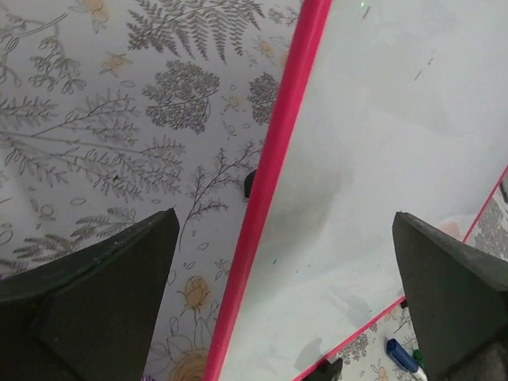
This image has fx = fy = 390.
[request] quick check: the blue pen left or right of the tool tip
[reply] right
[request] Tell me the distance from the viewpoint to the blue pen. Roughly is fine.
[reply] roughly 362 mm
